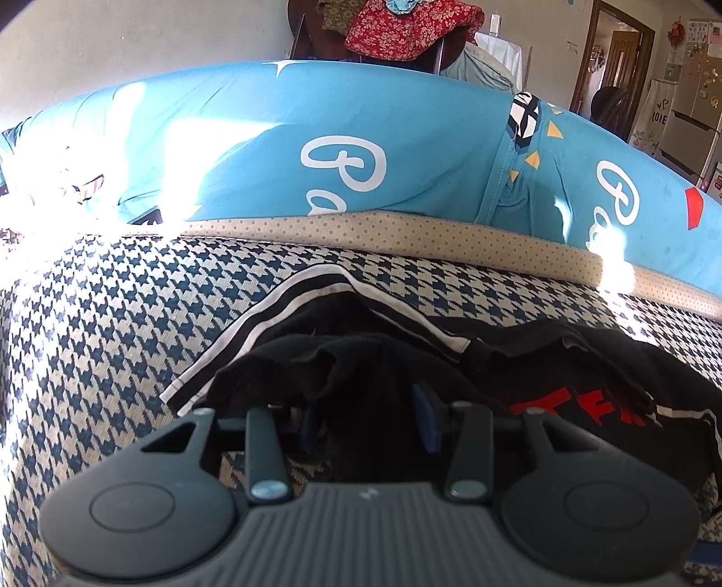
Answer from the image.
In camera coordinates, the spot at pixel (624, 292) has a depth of 32.4 cm.
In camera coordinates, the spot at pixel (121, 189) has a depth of 28.6 cm.
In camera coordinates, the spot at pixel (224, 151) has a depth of 28.2 cm.
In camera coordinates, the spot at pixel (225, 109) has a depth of 26.9 cm.
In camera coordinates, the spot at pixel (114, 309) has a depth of 23.0 cm.
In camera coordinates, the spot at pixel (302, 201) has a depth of 29.7 cm.
